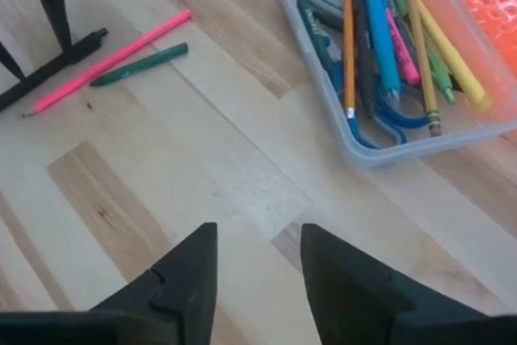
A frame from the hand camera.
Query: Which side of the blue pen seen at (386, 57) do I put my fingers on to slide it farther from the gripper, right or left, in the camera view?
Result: left
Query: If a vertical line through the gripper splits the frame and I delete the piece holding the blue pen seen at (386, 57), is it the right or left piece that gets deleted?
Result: right
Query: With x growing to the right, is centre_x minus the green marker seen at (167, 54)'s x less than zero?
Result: no
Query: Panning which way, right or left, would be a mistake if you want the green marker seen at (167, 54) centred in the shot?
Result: right
